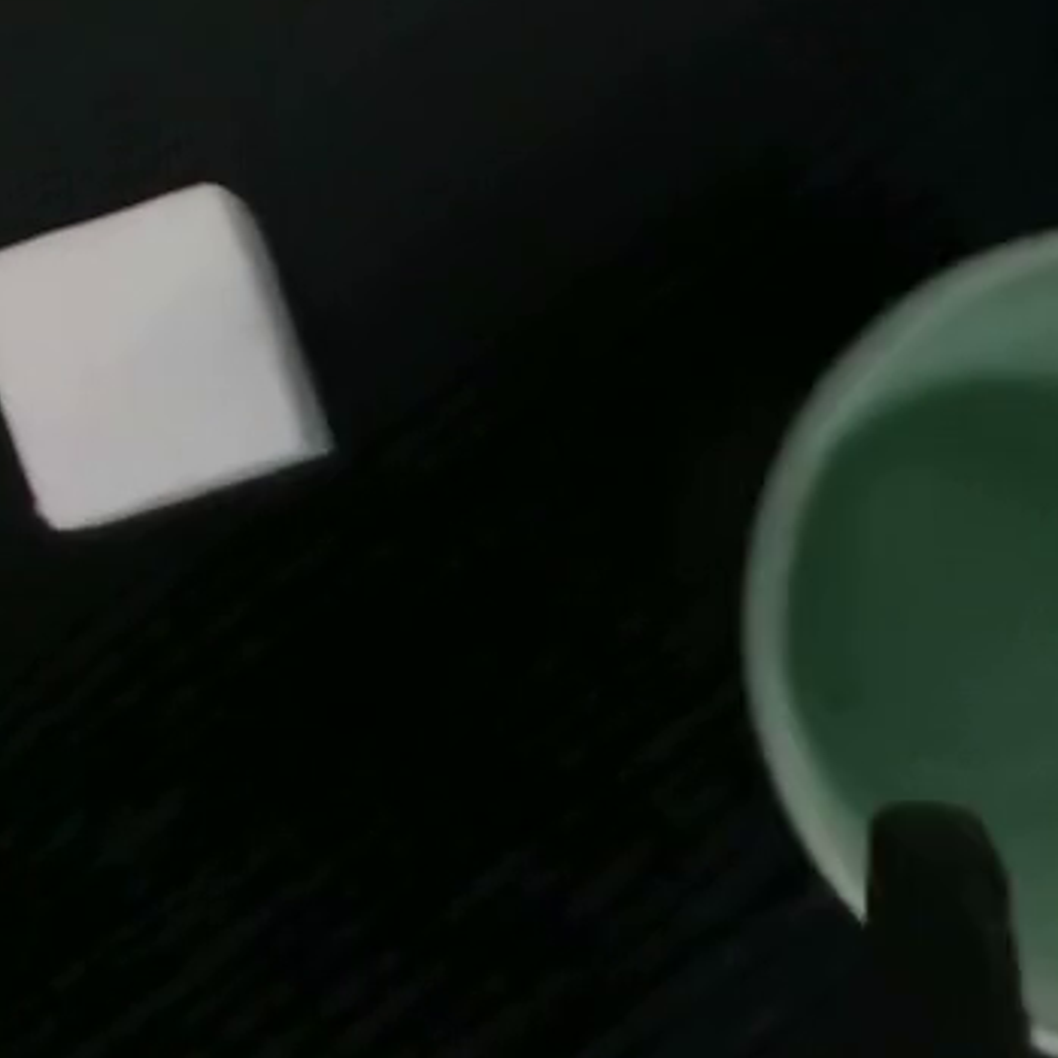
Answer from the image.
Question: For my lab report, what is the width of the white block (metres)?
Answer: 0.04

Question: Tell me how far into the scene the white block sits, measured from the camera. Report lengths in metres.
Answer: 0.24

